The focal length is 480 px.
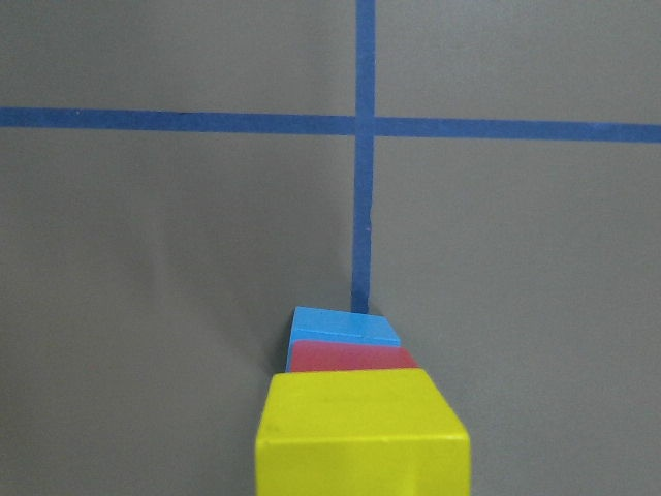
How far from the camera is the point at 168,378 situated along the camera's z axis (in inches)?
10.11

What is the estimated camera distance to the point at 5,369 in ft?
0.829

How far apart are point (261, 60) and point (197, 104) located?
0.040 m

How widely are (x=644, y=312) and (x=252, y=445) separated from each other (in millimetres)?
230

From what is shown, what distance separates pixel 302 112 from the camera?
0.816ft

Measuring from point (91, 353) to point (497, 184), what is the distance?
234 millimetres

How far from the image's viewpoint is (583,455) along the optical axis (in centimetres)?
27.0

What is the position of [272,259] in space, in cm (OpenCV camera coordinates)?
(-3.1, 0.5, 25.4)

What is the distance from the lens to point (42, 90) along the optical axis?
24.2 cm

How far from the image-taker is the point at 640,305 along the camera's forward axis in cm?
26.5

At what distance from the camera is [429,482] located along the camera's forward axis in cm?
11.6

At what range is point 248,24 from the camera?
0.244 metres

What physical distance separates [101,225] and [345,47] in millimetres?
156

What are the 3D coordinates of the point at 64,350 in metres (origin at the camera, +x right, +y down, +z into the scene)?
(-0.141, 0.053, 0.253)

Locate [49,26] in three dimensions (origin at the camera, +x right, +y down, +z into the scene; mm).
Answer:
(-142, -113, 240)

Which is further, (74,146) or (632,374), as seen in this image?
(632,374)

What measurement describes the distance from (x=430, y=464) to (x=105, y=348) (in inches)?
7.83

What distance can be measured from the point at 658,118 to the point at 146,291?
289 mm

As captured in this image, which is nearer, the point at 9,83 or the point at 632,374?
the point at 9,83

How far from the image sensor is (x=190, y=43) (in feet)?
0.799
